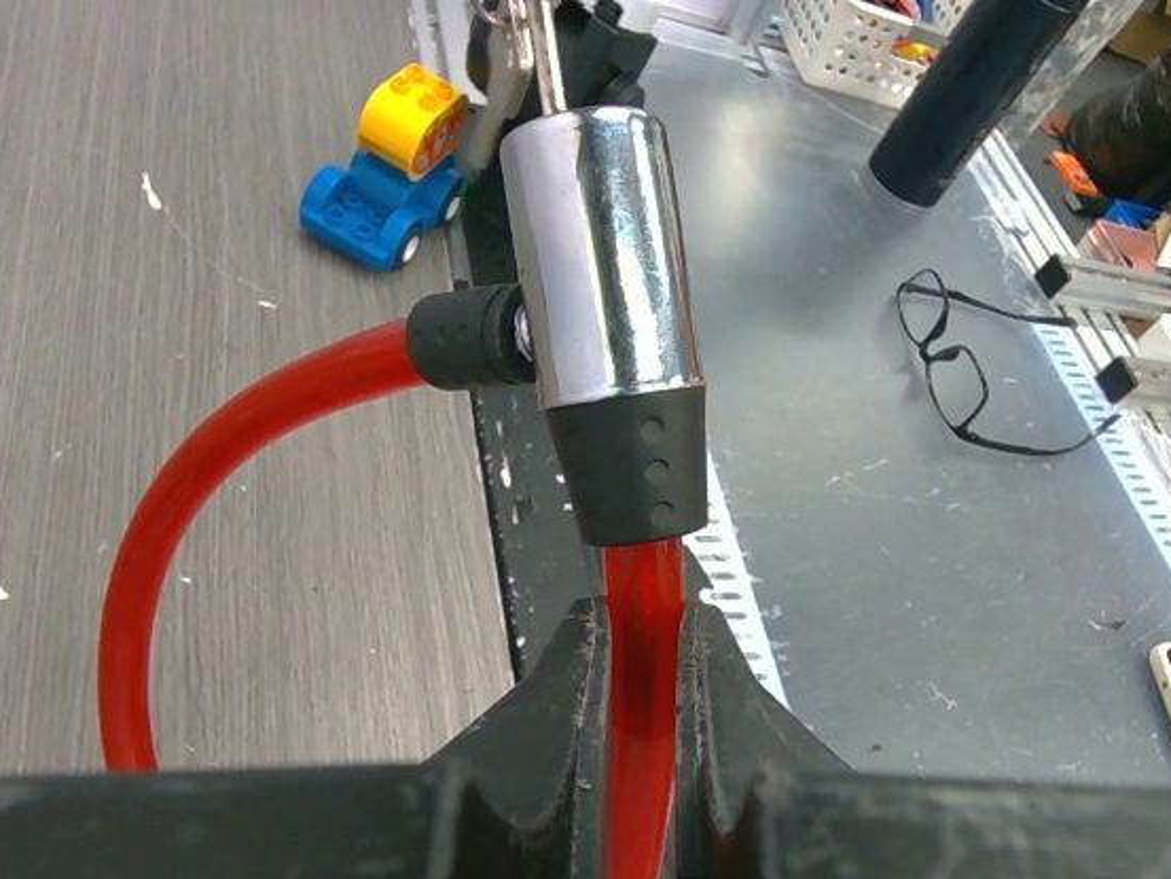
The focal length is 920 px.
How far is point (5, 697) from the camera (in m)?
0.316
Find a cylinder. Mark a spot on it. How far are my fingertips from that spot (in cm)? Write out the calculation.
Where the fingertips would meet: at (634, 624), depth ~ 14.9 cm
Cylinder: at (937, 128), depth ~ 71.2 cm
Forward = object depth - fingertip depth = 71.2 - 14.9 = 56.3 cm
Right of the fingertips ~ 22.4 cm
Down from the fingertips ~ -31.7 cm
Total distance = sqrt(forward**2 + right**2 + down**2) = sqrt(56.3**2 + 22.4**2 + (-31.7)**2) = 68.4 cm
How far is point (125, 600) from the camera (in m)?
0.230
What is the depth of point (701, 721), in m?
0.095
